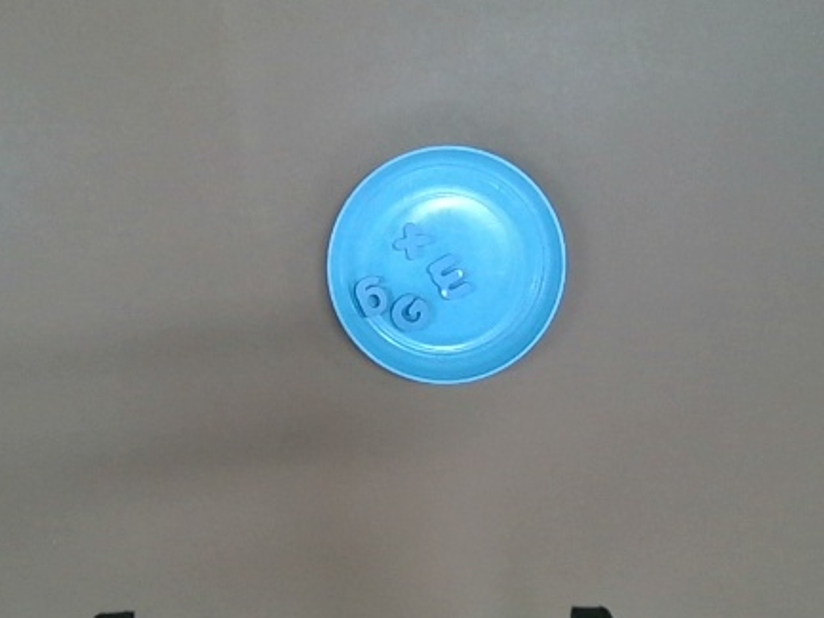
<question>The blue plate near (446, 267) less wide than 20 in?</question>
<answer>Yes.</answer>
